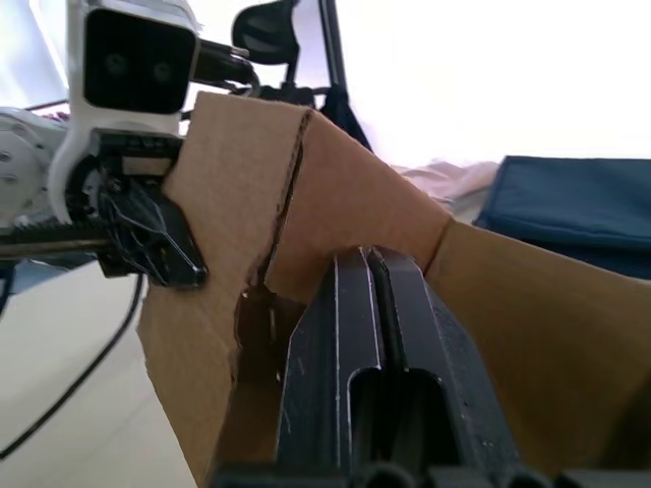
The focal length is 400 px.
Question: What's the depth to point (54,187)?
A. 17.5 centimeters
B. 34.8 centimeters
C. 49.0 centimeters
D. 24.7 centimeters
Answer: A. 17.5 centimeters

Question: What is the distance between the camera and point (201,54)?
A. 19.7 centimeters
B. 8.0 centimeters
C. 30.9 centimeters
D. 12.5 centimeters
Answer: A. 19.7 centimeters

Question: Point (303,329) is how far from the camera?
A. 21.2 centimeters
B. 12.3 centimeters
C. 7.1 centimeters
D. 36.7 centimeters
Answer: C. 7.1 centimeters

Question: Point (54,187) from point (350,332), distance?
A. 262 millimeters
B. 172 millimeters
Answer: B. 172 millimeters

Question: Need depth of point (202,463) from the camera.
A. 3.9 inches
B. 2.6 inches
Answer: A. 3.9 inches

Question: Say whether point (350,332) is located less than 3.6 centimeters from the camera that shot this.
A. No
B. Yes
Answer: A. No

